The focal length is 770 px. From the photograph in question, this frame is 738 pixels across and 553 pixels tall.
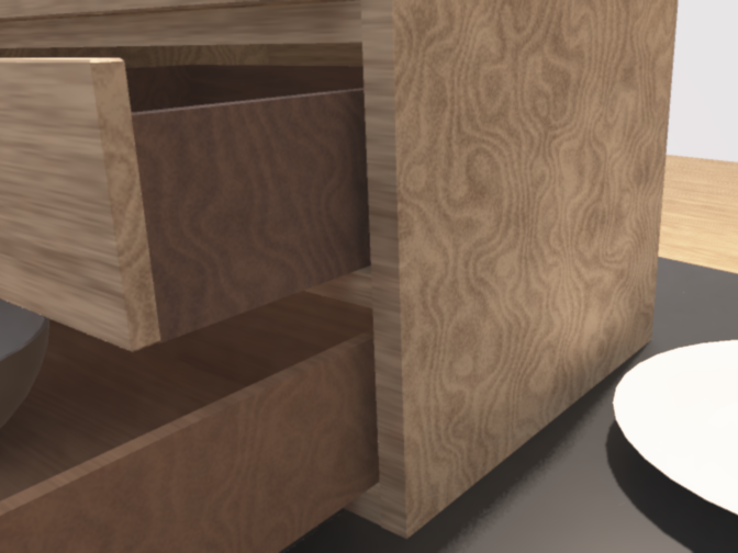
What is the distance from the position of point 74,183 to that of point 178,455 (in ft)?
0.359

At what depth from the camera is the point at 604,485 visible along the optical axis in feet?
1.380

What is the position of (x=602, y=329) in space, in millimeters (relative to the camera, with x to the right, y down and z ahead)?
(163, 37, 531)

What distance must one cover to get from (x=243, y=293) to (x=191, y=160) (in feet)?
0.192

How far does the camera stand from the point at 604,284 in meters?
0.520

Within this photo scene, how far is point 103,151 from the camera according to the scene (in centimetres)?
25.3

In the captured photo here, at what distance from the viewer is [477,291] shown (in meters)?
0.395

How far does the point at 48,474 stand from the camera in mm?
422

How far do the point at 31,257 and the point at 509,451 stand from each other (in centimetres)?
28.4

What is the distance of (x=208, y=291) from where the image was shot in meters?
0.297

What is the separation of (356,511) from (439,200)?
17.2 cm

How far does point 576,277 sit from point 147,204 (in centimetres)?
29.9

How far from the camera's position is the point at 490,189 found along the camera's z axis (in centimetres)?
38.8

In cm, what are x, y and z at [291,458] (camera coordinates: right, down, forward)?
(-3.5, 8.2, 35.0)

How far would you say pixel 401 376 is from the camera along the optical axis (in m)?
0.358

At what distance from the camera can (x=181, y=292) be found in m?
0.288

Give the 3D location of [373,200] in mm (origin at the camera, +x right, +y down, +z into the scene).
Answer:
(2, -34, 341)
